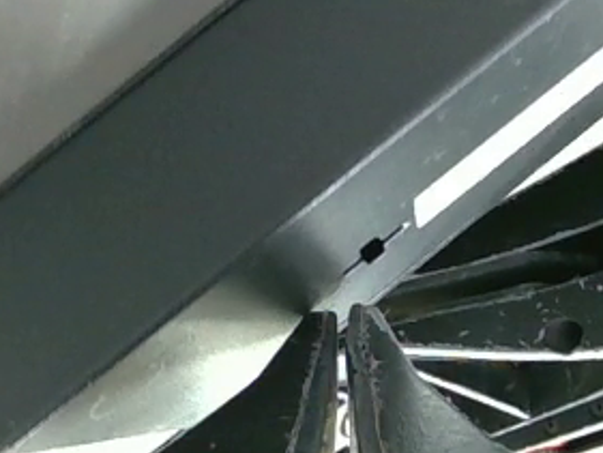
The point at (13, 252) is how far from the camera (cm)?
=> 10.3 centimeters.
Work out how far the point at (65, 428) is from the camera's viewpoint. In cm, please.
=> 11.3 centimeters.
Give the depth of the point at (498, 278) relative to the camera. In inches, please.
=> 8.0 inches.
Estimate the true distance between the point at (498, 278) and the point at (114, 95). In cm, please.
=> 12.5 centimeters.
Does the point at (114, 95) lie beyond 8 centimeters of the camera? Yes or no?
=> Yes.
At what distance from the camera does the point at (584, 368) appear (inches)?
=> 8.2 inches.
